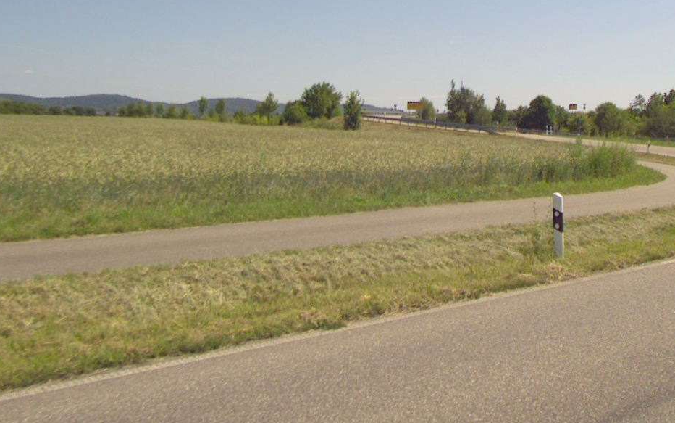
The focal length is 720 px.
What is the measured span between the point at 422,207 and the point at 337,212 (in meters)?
2.10

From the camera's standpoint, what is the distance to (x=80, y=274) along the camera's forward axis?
8.33 m

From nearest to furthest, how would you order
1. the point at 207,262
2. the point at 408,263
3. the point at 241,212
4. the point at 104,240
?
the point at 207,262 → the point at 408,263 → the point at 104,240 → the point at 241,212

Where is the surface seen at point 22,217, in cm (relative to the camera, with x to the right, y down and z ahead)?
(-511, 5, 1242)

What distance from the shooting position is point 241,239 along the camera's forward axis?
1136 centimetres

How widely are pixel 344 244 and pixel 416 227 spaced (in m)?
2.68

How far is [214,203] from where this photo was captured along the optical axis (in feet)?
47.8

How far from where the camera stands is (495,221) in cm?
1348

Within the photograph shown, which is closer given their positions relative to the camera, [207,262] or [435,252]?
[207,262]

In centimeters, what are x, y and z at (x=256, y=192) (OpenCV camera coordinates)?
(-171, -41, 1567)

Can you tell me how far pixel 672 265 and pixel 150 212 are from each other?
342 inches

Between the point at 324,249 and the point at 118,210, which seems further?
the point at 118,210

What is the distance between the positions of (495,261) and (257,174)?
287 inches

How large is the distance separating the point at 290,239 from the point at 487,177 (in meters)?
10.5

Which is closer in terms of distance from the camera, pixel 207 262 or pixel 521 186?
pixel 207 262

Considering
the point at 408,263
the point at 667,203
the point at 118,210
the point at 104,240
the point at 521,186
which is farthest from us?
the point at 521,186

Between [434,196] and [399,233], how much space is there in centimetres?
542

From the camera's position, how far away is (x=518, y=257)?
1099cm

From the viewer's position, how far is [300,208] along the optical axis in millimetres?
14216

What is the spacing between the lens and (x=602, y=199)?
60.4ft

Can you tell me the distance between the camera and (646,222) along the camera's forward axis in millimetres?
14562

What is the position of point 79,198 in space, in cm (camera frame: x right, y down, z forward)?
(-468, -25, 1376)

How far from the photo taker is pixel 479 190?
17841 mm
